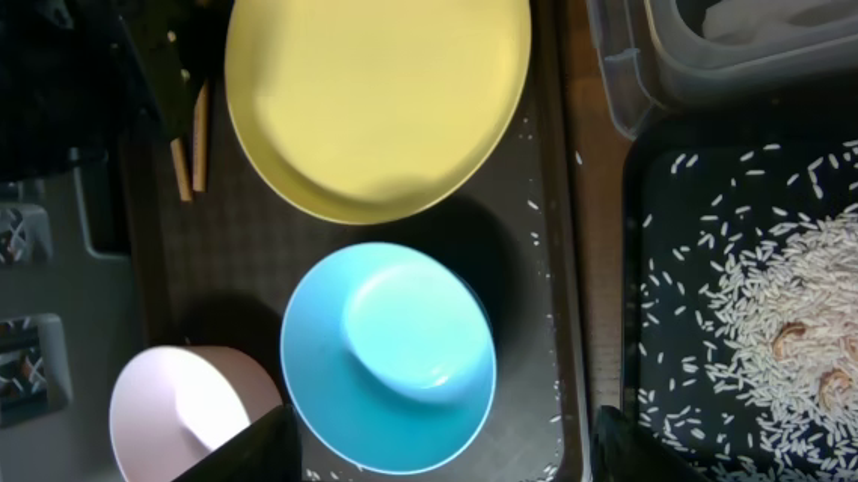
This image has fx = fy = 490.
Query: Planning a pinch grasp on the light blue bowl at (386, 336): how wide is it? Tell me briefly.
Result: Looks like 120 millimeters.
Query: depth from camera for the black tray at (228, 247)
Tell me briefly.
Result: Maybe 330 millimeters.
